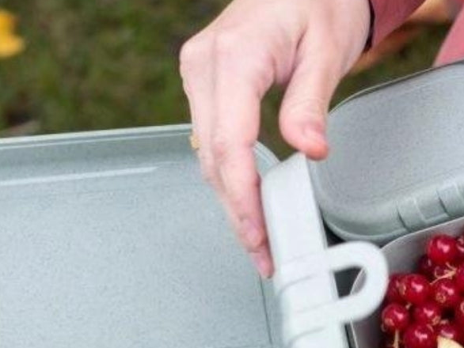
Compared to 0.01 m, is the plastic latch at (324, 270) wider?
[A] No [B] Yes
[B] Yes
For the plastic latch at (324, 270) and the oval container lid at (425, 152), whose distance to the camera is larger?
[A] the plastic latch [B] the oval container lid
[B] the oval container lid
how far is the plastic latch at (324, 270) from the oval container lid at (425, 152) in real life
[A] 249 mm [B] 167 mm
[B] 167 mm
